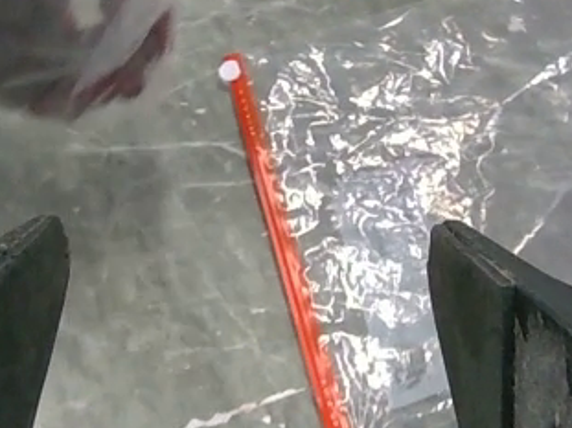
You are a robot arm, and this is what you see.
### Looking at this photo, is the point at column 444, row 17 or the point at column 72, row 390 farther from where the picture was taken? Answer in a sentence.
The more distant is the point at column 444, row 17.

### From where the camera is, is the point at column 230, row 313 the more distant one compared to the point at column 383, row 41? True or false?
false

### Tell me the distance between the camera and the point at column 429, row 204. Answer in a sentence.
I'd estimate 43.4 cm.

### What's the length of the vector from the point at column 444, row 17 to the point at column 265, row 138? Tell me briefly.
Approximately 15.4 cm.

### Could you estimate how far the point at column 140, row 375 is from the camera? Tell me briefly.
40.5 cm.

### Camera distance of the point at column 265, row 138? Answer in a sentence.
That's 46.3 cm.

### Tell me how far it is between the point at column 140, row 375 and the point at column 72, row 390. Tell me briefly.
Around 3.8 cm.

